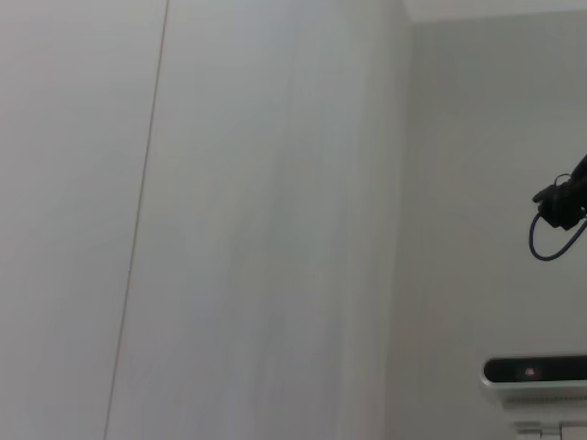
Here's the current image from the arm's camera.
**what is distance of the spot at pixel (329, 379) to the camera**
About 131.2 centimetres

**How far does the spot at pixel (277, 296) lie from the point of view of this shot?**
About 107.5 centimetres

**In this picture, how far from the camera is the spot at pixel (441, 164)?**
About 178.7 centimetres

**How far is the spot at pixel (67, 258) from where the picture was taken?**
About 62.9 centimetres

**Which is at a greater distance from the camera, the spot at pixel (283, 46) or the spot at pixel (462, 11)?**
The spot at pixel (462, 11)

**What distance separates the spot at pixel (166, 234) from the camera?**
About 77.9 centimetres

